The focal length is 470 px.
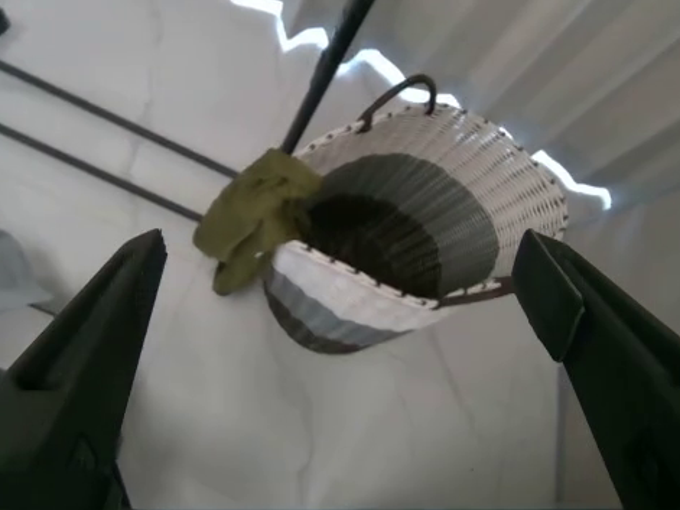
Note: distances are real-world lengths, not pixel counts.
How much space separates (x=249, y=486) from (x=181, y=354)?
0.28m

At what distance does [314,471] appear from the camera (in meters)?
0.93

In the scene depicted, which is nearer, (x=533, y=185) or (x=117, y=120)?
(x=533, y=185)

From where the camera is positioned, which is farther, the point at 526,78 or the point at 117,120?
the point at 526,78

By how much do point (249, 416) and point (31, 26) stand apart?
3.356ft

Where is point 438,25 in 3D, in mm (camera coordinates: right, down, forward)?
(252, -597, 1226)

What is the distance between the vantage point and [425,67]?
133.8 centimetres

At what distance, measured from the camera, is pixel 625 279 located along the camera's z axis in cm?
124.7

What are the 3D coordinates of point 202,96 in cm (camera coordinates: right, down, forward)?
(-34.5, -39.8, 113.9)

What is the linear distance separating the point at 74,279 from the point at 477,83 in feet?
3.77

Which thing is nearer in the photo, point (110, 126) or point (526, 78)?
point (110, 126)

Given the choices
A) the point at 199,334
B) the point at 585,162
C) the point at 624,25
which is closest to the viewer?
the point at 199,334

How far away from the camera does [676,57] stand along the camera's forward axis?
1.13 meters

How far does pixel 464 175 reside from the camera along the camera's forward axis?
904mm

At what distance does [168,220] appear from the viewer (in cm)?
98.8

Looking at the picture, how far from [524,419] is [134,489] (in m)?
0.89

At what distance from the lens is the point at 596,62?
1188 millimetres

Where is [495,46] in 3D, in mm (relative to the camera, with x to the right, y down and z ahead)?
(400, -539, 1232)

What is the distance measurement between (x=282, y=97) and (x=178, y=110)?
0.914 ft

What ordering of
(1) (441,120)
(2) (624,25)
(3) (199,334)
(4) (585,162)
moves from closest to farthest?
(1) (441,120) < (3) (199,334) < (2) (624,25) < (4) (585,162)

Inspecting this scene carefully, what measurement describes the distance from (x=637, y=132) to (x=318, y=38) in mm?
919

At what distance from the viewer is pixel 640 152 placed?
4.527ft

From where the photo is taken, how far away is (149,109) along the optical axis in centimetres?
107.1
